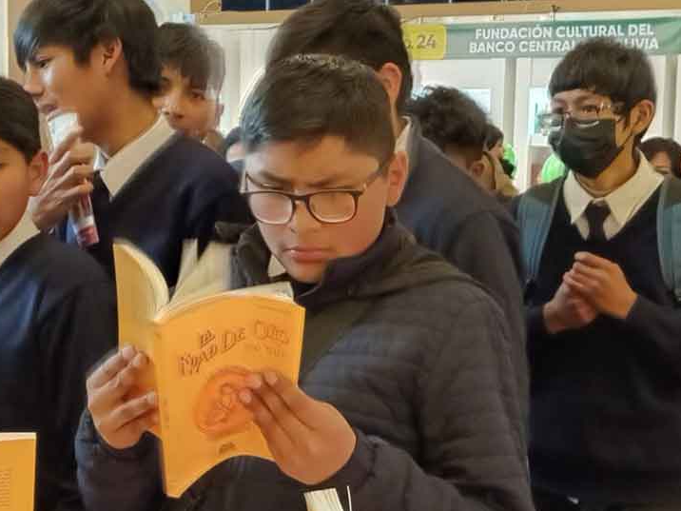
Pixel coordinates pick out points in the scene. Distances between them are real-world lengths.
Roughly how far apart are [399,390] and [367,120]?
0.35 m

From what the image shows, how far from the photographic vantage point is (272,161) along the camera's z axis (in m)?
1.31

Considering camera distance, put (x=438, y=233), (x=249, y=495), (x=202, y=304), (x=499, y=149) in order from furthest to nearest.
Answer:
(x=499, y=149)
(x=438, y=233)
(x=249, y=495)
(x=202, y=304)

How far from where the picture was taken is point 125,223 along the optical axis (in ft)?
6.29

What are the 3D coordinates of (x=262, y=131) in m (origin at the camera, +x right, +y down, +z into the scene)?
(-0.10, -0.15, 1.33)

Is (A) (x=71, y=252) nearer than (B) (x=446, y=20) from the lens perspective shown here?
Yes

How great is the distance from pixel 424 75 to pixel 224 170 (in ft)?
13.4

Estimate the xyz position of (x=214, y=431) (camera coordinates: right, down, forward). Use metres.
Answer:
(-0.12, 0.17, 1.00)

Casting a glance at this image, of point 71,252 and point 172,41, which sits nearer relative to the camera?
point 71,252

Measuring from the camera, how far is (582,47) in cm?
249

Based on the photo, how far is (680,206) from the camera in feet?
7.76

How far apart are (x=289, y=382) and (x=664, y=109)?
5610 mm

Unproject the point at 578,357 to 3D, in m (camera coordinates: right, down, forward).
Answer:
(0.54, 0.23, 2.42)

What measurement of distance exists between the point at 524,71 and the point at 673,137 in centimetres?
94

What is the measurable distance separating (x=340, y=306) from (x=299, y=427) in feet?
1.00

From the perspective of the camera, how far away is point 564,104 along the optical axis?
249cm

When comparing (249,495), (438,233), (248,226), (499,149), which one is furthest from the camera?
(499,149)

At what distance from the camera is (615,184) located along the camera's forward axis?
2.46 metres

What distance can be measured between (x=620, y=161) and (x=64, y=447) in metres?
1.47

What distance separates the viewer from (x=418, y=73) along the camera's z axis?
5.06 metres

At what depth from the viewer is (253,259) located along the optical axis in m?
1.38

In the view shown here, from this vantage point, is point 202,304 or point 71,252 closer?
point 202,304

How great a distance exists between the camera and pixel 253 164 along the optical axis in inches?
52.1
